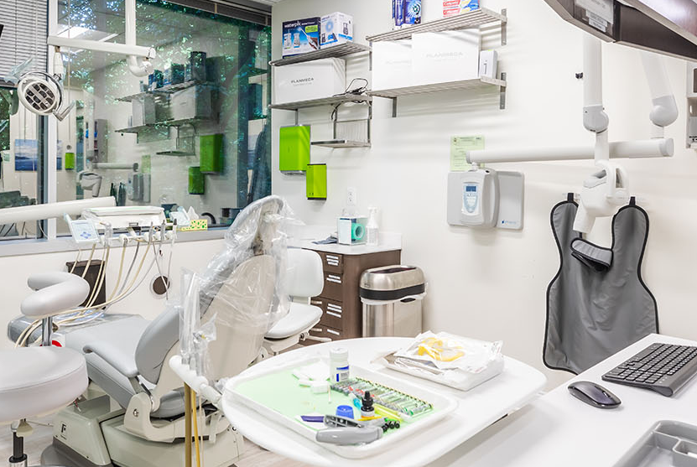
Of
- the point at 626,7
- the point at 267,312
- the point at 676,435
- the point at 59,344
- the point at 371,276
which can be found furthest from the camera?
the point at 371,276

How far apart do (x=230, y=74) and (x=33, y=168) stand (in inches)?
68.2

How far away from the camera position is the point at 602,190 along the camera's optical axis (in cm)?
209

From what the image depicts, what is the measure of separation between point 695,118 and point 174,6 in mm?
3533

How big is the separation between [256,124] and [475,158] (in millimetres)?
2320

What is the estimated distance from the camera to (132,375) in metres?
2.08

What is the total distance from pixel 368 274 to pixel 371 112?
122cm

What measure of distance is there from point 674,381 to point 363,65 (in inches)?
119

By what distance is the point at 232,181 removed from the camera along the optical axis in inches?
185

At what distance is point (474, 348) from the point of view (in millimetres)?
1405

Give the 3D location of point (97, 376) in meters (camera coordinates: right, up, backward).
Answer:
(-0.97, -0.55, -2.22)

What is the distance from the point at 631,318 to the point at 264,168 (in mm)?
3010

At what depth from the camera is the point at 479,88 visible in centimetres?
339

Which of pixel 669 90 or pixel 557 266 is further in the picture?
pixel 557 266

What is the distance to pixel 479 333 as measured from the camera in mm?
3494

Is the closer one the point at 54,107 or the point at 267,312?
the point at 267,312

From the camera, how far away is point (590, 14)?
1.15m

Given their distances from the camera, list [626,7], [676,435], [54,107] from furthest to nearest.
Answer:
[54,107] → [626,7] → [676,435]

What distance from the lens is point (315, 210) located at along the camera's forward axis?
4438 millimetres

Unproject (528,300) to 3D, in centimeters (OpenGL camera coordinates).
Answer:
(100, -36, -328)

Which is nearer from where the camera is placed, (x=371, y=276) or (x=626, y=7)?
(x=626, y=7)

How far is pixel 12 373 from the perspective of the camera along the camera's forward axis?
5.53ft

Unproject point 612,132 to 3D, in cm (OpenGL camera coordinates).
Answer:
(133, 52, -292)
